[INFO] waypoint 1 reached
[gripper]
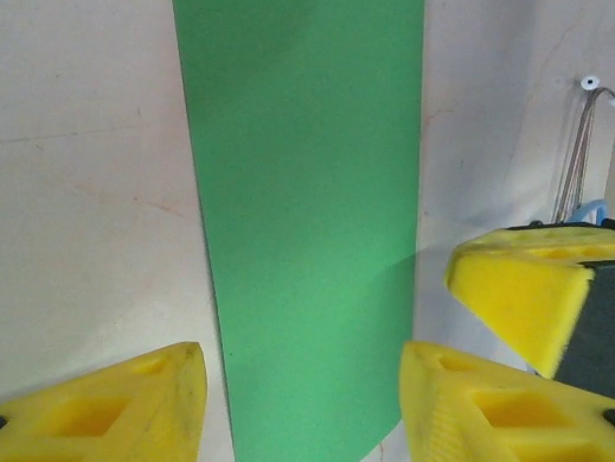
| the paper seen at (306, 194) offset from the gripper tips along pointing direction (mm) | 57 |
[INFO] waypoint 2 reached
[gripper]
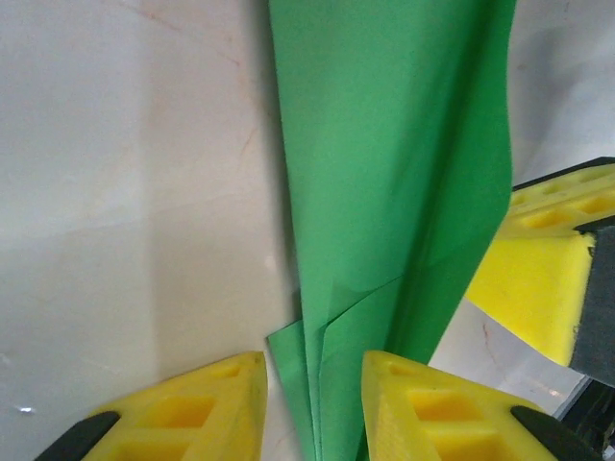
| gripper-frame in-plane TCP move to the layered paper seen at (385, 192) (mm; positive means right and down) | (20, -34) |
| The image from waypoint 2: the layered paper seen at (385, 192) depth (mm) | 109 |
